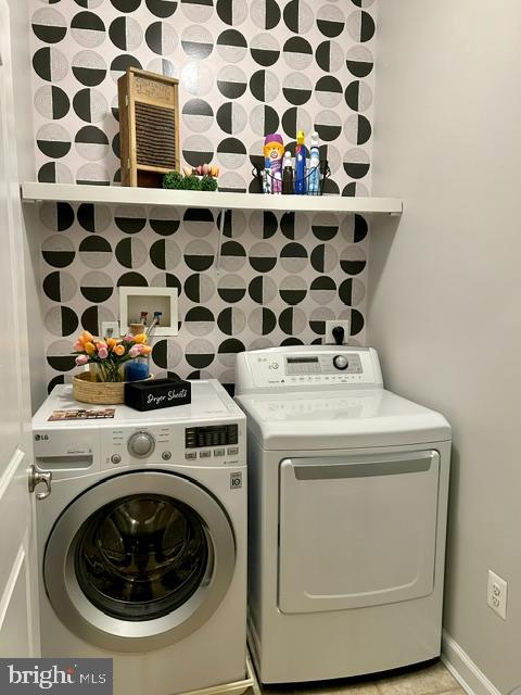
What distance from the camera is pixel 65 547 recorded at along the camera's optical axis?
1.56 meters

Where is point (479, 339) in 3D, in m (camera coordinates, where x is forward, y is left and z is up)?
(1.67, -0.71, 0.03)

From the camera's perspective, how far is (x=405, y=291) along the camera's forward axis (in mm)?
2141

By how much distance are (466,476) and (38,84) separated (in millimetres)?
2205

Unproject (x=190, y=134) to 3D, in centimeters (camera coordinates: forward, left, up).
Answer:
(223, 30, 92)

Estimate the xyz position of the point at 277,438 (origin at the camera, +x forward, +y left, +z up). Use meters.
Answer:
(1.65, -0.05, -0.29)

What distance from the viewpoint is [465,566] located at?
178 cm

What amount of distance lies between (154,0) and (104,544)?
214 cm

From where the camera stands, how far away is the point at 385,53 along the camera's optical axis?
7.48 feet

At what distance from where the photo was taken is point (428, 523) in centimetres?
178

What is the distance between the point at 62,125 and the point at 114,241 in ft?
1.64

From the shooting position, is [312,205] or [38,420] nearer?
[38,420]

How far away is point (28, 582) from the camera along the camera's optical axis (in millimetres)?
1202

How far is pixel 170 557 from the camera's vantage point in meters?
1.82

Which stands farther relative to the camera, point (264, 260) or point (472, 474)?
point (264, 260)

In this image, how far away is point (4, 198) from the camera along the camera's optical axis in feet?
3.33

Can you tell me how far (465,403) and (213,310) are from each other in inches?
44.8

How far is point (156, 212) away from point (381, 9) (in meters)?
1.37

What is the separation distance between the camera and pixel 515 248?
4.98 feet

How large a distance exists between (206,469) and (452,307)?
1.02 metres
